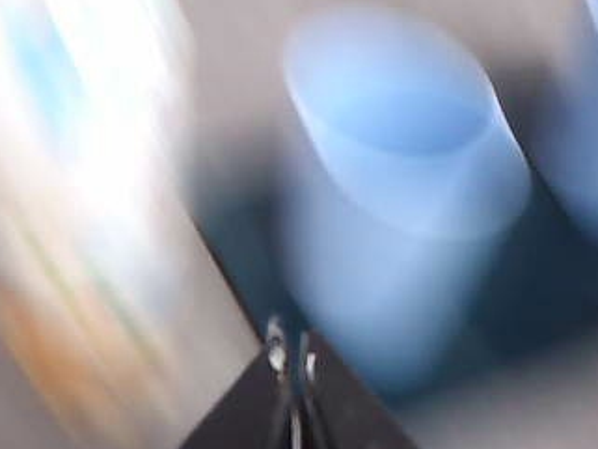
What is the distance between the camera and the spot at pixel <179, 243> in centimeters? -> ~40.0 centimeters
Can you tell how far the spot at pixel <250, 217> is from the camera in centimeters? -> ~41.0 centimeters
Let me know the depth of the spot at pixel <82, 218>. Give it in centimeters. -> ~27.2 centimeters
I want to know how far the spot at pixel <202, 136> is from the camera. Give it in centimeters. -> ~44.8 centimeters
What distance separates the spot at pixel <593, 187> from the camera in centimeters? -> ~42.9 centimeters
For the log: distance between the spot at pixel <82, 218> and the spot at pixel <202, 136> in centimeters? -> ~18.2 centimeters
